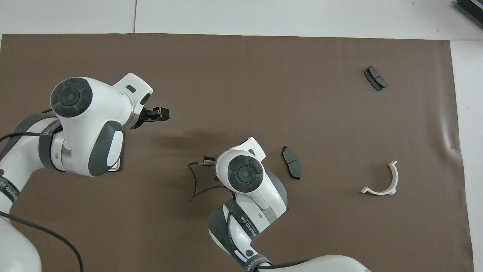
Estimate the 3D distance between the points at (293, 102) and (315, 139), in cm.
14.8
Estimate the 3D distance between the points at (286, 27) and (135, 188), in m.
0.768
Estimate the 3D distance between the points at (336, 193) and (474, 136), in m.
0.520
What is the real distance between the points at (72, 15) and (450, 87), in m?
1.372
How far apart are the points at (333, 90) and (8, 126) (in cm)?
112.7
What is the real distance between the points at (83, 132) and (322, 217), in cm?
72.4
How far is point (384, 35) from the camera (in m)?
0.936
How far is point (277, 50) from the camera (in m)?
0.927
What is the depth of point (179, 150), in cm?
86.9
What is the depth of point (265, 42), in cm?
92.7
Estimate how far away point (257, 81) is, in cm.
90.5
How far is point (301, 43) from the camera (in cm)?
92.8
